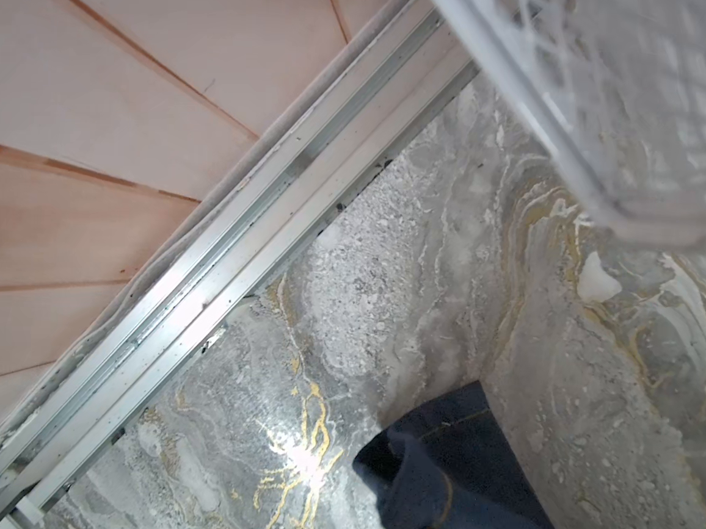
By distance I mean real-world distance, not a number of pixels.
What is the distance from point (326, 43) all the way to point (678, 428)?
0.25m

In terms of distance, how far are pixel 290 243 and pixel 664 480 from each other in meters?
0.21

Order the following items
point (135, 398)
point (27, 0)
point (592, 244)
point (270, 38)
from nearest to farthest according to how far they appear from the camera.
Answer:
point (27, 0) → point (592, 244) → point (270, 38) → point (135, 398)

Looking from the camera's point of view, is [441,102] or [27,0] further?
[441,102]

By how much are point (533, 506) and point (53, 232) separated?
0.25 meters

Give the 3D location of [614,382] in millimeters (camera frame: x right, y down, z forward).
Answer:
(122, 51, 171)

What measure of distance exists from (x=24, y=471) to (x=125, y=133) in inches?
7.54

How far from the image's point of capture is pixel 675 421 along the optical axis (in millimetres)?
166

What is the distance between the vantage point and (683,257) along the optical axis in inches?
6.41

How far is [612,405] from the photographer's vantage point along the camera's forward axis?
0.17 metres

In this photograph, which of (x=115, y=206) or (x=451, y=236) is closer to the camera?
(x=451, y=236)

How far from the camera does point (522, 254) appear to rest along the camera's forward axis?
0.18 meters

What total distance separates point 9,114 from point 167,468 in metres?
0.16

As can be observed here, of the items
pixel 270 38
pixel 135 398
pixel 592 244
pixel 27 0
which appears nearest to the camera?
pixel 27 0

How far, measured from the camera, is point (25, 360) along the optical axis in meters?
0.27

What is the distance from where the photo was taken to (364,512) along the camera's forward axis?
0.20 m

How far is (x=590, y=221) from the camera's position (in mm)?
171

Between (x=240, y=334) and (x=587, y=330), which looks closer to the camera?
(x=587, y=330)

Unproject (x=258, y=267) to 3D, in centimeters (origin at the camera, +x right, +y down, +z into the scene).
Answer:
(-4.3, 0.3, 20.6)

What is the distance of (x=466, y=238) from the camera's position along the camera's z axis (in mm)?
183

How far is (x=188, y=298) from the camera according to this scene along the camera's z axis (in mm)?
216

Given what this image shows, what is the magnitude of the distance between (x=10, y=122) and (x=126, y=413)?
0.14 m

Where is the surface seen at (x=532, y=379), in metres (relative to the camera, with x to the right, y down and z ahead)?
(0.085, 0.051, 0.179)
